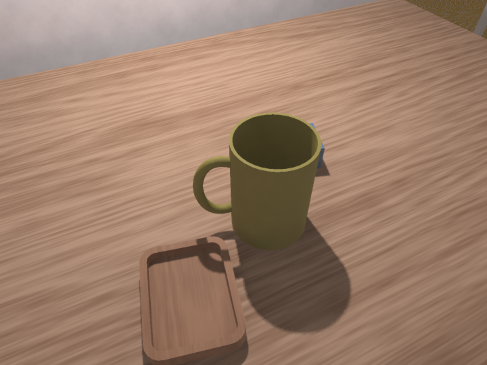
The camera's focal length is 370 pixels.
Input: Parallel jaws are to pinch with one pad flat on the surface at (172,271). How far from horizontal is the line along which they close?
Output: 90°
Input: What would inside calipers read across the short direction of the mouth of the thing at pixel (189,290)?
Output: 0.07 meters
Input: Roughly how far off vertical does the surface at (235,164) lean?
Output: 0°
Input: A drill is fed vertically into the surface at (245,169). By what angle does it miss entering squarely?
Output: 90°
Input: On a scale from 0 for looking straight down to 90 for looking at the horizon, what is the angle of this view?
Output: 44°
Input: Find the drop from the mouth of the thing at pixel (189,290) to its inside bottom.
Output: 0.01 meters
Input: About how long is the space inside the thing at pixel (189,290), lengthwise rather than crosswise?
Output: 0.09 meters
